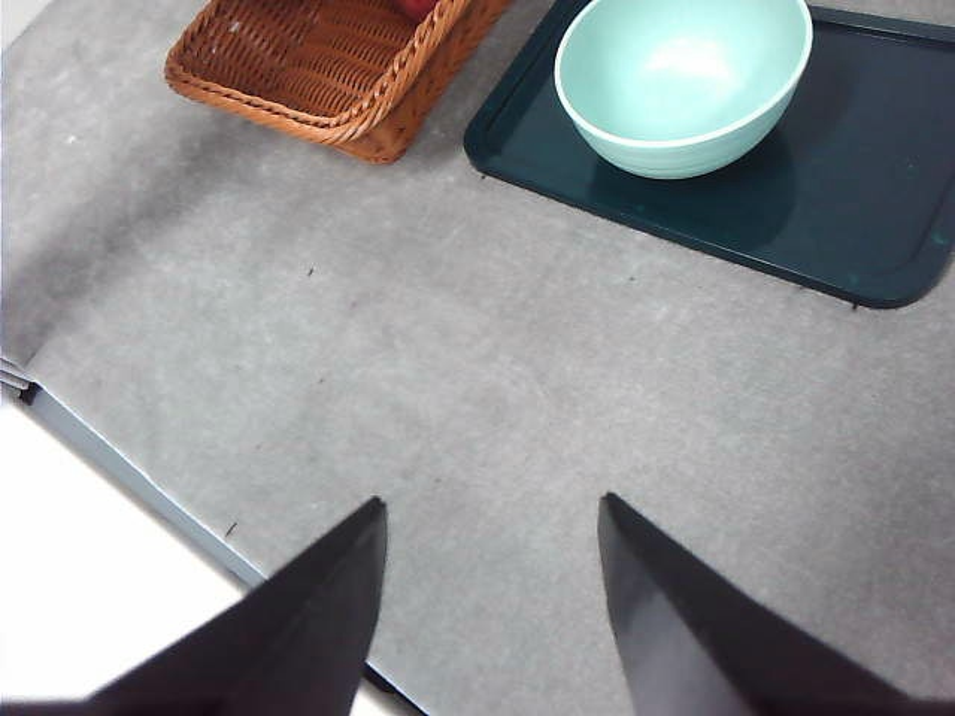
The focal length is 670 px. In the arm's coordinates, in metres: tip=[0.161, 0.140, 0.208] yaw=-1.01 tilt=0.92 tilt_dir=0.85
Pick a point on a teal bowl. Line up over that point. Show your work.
Teal bowl: pixel (675, 85)
Spot straight below the gripper: (645, 634)
Offset right in the picture ≈ 0.049 m
Offset up in the picture ≈ 0.285 m
Picture right, in the arm's axes = (cos(yaw), sin(yaw)) = (cos(-1.01), sin(-1.01)) = (0.532, -0.847)
Picture up, in the arm's axes = (-sin(yaw), cos(yaw)) = (0.847, 0.532)
Move = offset right × picture right + offset up × picture up = 0.049 × (0.532, -0.847) + 0.285 × (0.847, 0.532) = (0.267, 0.110) m
Target = tip + move = (0.161, 0.140) + (0.267, 0.110) = (0.428, 0.250) m
Length of the move = √(0.267² + 0.110²) = 0.289 m
Lined up before moving (within 0.02 m)? 0.289 ≥ 0.02, so no
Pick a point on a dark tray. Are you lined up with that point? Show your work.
Dark tray: pixel (837, 208)
Spot straight below the gripper: (645, 634)
Offset right in the picture ≈ 0.112 m
Offset up in the picture ≈ 0.188 m
Picture right, in the arm's axes = (cos(yaw), sin(yaw)) = (cos(-1.01), sin(-1.01)) = (0.532, -0.847)
Picture up, in the arm's axes = (-sin(yaw), cos(yaw)) = (0.847, 0.532)
Move = offset right × picture right + offset up × picture up = 0.112 × (0.532, -0.847) + 0.188 × (0.847, 0.532) = (0.219, 0.005) m
Target = tip + move = (0.161, 0.140) + (0.219, 0.005) = (0.380, 0.145) m
Length of the move = √(0.219² + 0.005²) = 0.219 m
Lined up (within 0.02 m)? 0.219 ≥ 0.02, so no
